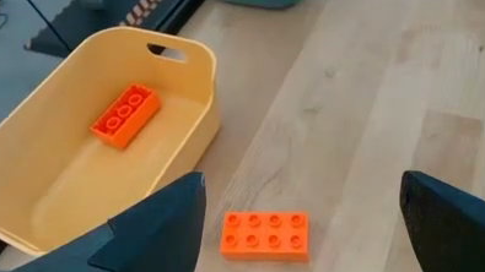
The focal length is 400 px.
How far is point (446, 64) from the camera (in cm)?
38.9
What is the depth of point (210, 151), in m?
0.370
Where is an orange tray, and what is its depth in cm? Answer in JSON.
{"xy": [44, 181], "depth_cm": 35.6}
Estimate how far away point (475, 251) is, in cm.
7.4
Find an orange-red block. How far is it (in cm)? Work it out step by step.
Pixel: (265, 234)
Edge pixels: (221, 237), (307, 237)
Apparent size = 307 - 221 = 86 px
Physical size ≈ 6.3 cm
Depth = focal length · physical size / apparent size = 400 · 6.3 / 86 = 29.3 cm
